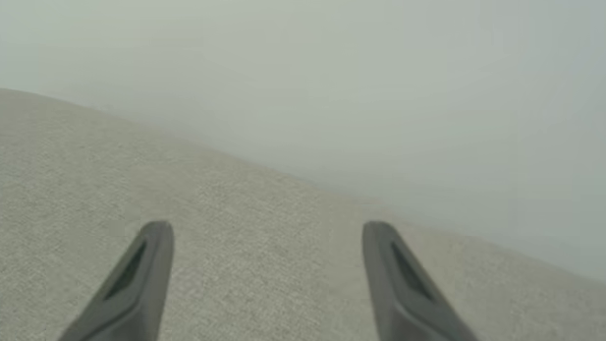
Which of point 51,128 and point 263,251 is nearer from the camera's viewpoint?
point 263,251

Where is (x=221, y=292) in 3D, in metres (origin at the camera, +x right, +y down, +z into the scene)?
(-0.046, 0.068, 0.263)

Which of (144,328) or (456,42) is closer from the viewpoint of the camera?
(144,328)

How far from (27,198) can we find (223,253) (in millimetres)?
155

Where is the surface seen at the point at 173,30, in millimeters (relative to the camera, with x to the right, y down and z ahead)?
(-161, -172, 593)

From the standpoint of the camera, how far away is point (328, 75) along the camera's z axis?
518mm

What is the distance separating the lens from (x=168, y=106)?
0.65m

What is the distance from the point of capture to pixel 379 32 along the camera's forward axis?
1.564ft

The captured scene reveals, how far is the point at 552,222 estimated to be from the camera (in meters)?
0.47

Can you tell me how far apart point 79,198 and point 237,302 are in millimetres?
158

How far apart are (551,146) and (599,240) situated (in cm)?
10.0

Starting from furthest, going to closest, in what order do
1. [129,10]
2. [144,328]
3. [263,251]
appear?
[129,10] → [263,251] → [144,328]

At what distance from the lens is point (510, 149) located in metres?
0.46

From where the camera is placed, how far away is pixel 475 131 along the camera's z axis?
0.47m

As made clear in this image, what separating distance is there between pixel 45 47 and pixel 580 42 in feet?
2.33

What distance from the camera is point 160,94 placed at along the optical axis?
25.52 inches

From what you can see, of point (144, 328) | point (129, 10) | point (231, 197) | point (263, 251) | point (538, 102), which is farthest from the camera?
point (129, 10)

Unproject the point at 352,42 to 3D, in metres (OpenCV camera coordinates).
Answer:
(0.047, -0.127, 0.494)

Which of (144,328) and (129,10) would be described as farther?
(129,10)

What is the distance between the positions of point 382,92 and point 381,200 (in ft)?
0.40

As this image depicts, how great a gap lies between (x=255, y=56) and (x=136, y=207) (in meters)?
0.28

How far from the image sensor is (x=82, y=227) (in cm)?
30.3

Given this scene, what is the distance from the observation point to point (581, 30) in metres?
0.40
